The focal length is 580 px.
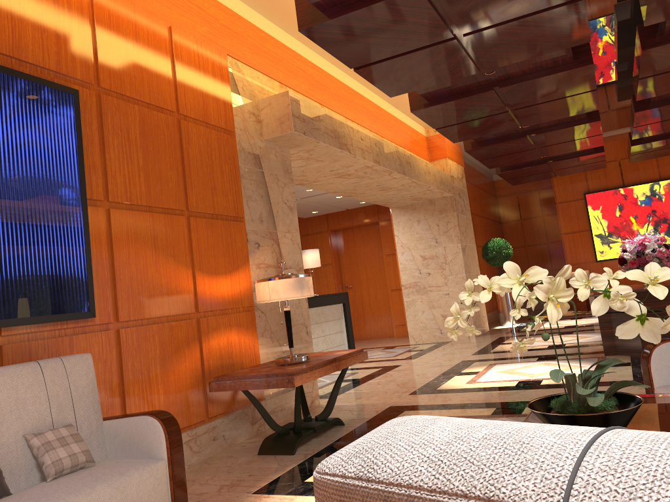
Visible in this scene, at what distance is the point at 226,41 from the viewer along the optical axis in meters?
5.53

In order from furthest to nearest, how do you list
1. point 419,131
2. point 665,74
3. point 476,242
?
1. point 476,242
2. point 419,131
3. point 665,74

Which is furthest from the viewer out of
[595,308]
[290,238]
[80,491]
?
[290,238]

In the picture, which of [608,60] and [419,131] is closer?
[608,60]

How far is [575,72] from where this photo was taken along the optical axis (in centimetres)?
667

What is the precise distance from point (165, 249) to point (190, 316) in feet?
1.83

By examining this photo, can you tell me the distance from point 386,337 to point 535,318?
1204 cm

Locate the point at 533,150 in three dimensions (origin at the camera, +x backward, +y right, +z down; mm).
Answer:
(-10662, 3652, -1420)

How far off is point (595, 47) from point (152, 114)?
265 inches

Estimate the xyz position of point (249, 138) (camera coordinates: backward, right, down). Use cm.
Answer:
(-564, -83, -87)

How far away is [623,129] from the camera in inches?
547

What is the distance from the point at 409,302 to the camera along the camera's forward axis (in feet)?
37.7

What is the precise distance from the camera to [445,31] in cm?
515

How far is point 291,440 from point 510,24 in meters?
3.99

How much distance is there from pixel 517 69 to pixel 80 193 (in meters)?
5.02

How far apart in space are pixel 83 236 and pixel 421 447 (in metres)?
3.56

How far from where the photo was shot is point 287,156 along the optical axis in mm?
6264

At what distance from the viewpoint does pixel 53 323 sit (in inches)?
131

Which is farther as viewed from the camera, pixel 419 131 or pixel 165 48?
pixel 419 131

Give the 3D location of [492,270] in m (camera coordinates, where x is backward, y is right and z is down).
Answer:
(-15.09, 4.10, 1.11)

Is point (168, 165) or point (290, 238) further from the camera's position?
point (290, 238)

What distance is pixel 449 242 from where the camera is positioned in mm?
11209

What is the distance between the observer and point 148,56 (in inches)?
175
